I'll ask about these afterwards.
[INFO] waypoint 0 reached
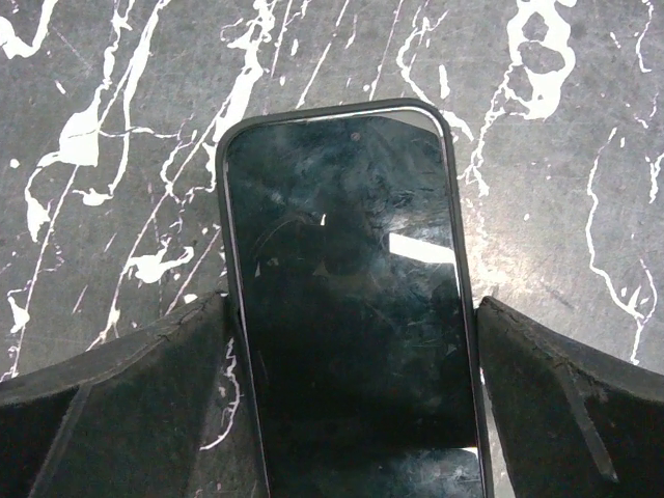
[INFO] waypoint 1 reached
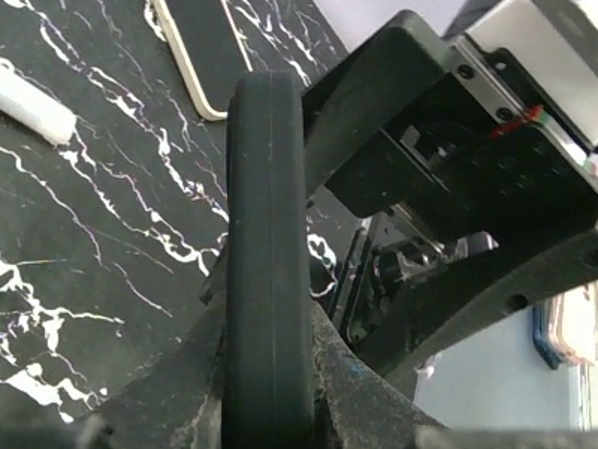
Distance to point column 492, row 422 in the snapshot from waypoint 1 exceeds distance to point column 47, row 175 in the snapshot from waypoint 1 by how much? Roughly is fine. About 36 centimetres.
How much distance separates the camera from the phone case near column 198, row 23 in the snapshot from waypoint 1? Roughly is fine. About 52 centimetres.
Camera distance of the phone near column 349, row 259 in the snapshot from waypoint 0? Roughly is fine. About 14 centimetres.
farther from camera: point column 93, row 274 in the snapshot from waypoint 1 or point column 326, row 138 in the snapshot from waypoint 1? Point column 93, row 274 in the snapshot from waypoint 1.
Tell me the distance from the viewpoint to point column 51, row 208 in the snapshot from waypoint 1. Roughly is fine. About 37 centimetres.
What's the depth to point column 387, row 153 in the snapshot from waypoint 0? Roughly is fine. About 14 centimetres.
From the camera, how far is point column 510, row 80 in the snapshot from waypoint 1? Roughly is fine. About 21 centimetres.
